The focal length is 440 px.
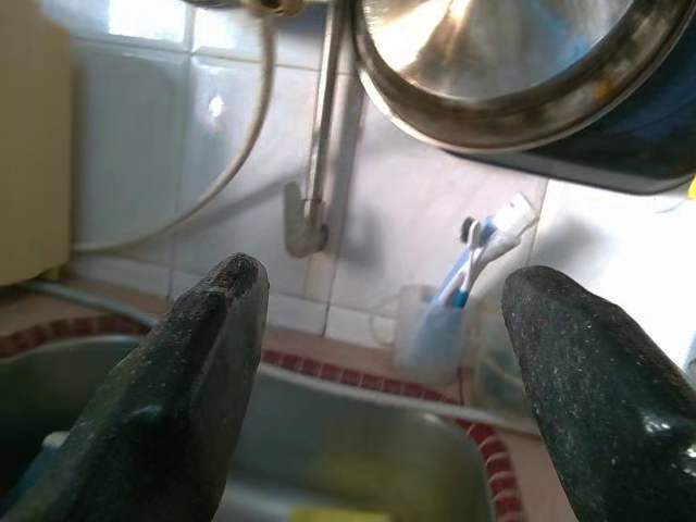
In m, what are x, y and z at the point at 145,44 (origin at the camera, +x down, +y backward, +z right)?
(-0.232, -0.476, -0.221)

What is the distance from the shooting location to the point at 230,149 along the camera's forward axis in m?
0.474

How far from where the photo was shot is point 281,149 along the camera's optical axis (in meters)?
0.462

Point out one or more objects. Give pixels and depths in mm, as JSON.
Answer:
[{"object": "toothbrush cup", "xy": [435, 326], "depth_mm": 398}]

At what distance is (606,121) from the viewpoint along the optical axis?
355 millimetres

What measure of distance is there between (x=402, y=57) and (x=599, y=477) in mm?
364

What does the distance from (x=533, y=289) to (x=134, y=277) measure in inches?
20.39

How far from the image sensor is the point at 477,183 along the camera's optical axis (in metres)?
0.434

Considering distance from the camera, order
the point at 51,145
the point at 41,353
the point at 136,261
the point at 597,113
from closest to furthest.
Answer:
1. the point at 597,113
2. the point at 41,353
3. the point at 51,145
4. the point at 136,261

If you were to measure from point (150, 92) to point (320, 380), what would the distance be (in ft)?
1.185

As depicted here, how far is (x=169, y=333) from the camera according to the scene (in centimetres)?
6.6

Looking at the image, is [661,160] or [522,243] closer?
[661,160]

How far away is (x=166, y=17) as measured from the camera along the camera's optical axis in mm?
467

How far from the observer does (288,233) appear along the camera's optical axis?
0.400m

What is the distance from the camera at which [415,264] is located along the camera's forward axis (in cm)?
45.8

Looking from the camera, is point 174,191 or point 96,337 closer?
point 96,337

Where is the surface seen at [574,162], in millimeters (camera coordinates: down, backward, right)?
(-83, -384, 200)

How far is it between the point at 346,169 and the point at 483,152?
5.43 inches
